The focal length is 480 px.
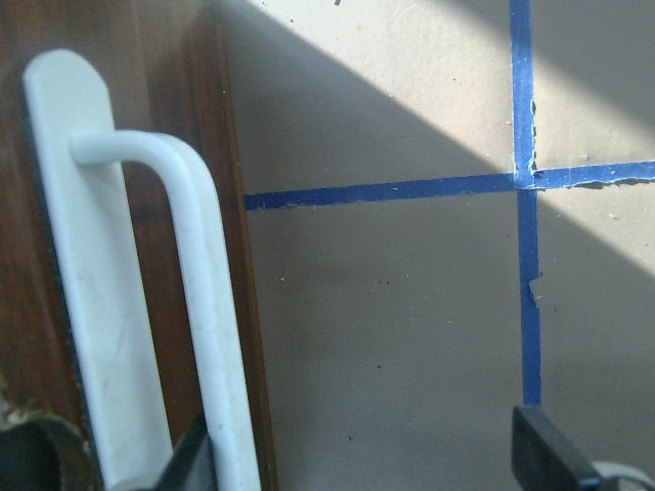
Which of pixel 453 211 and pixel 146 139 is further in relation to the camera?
pixel 453 211

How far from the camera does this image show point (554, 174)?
25.0 cm

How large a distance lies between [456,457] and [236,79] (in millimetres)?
259

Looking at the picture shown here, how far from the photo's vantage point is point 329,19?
259 millimetres

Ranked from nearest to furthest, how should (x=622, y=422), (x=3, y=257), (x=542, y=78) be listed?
(x=3, y=257) < (x=542, y=78) < (x=622, y=422)

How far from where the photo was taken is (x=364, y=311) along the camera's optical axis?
0.282m

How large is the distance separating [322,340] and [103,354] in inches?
6.83

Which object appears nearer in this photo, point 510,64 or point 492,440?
point 510,64

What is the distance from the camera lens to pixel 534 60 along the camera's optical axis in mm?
243

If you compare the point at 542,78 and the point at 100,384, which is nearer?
the point at 100,384

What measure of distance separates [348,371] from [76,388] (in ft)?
0.610

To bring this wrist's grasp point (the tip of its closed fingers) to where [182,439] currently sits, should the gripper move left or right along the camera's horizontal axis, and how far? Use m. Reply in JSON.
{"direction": "left", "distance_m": 0.051}

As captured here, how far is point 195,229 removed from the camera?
0.117 metres

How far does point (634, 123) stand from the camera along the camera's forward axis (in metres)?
0.239

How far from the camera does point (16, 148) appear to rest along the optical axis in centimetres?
11.7

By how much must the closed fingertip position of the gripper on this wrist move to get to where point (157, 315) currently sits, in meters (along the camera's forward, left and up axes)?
(0.006, 0.072, 0.034)

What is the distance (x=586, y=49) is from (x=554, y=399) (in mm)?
188

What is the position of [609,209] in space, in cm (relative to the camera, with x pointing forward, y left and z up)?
(24.7, -14.6, 2.0)

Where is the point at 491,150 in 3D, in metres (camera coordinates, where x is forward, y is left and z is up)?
(0.254, -0.087, 0.051)

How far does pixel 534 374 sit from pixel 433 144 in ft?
0.465

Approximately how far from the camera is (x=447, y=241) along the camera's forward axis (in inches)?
10.48

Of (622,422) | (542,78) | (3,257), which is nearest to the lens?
(3,257)

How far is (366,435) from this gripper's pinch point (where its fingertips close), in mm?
147

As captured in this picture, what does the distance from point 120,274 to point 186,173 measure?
0.039m

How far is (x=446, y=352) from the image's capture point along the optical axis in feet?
0.907

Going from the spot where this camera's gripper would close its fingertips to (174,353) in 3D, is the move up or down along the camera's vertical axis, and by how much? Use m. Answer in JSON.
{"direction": "up", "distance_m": 0.019}

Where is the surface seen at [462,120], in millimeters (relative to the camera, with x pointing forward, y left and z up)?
(254, -71, 68)
